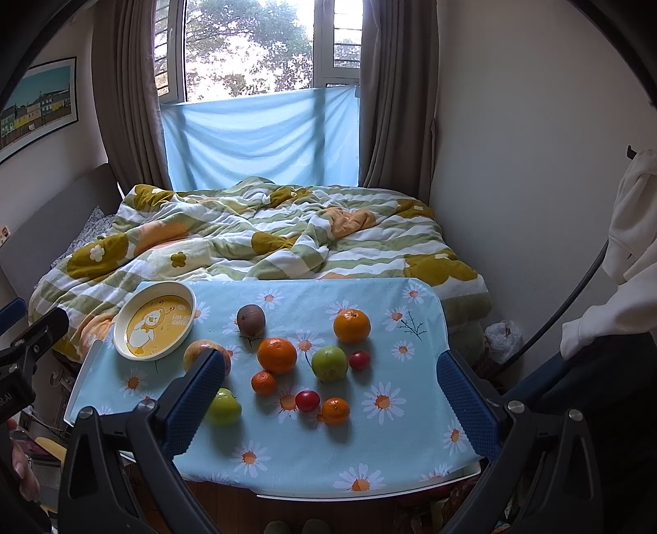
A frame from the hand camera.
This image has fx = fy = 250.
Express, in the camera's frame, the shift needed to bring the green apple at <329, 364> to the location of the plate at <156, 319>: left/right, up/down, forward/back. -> left: 13.8 inches, up: 1.4 inches, forward: 3.5 inches
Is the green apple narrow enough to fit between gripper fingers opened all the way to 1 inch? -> no
